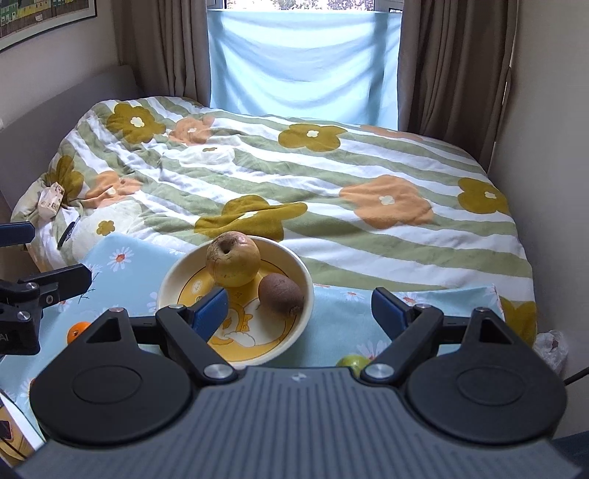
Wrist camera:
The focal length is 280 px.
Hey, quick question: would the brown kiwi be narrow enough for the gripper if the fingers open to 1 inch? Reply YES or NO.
NO

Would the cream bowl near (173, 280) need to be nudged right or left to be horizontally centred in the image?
right

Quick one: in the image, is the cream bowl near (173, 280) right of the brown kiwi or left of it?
left

